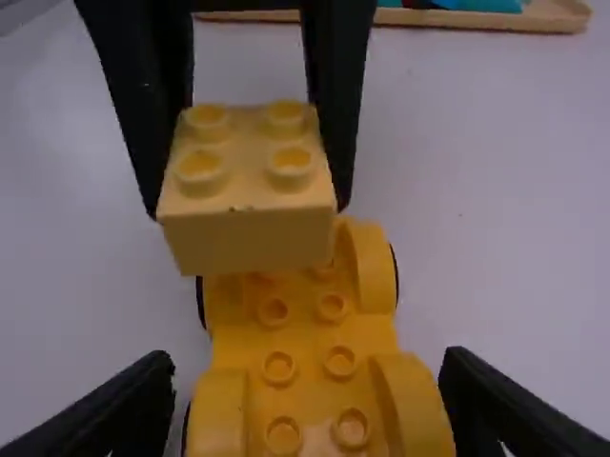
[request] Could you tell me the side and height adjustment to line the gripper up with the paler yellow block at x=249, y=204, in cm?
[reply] 1.1 centimetres to the left; 4.8 centimetres up
